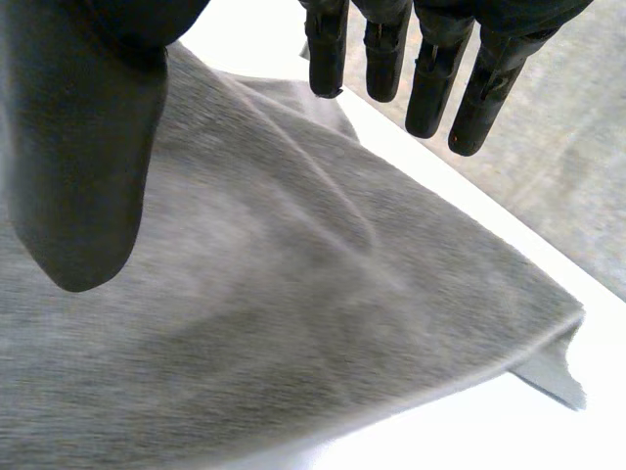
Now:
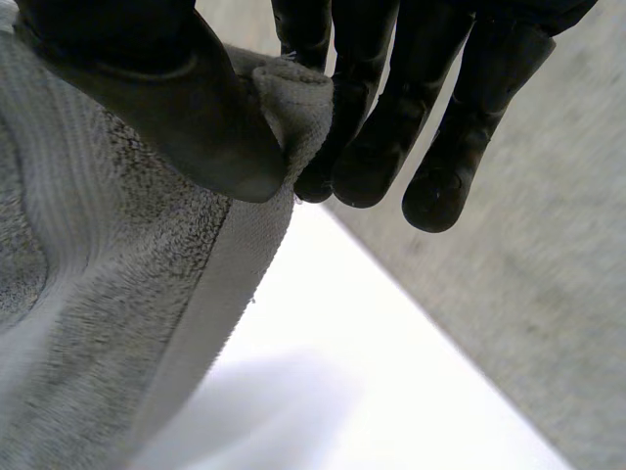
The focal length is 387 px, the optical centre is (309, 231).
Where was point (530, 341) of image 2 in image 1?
out of view
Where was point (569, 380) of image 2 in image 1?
out of view
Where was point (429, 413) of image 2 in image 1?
out of view
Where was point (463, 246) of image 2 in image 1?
out of view
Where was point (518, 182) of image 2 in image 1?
out of view
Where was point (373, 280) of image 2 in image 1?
out of view
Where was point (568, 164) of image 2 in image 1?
out of view
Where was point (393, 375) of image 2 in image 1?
out of view
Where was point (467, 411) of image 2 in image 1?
out of view
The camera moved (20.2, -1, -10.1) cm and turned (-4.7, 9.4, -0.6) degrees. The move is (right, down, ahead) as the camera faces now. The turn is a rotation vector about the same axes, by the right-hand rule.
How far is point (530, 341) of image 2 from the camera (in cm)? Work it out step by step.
Same point in image 1: out of view, so can't triangulate
Estimated depth: about 55.8 cm
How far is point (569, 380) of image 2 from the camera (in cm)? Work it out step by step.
Same point in image 1: out of view, so can't triangulate
Estimated depth: about 53.6 cm
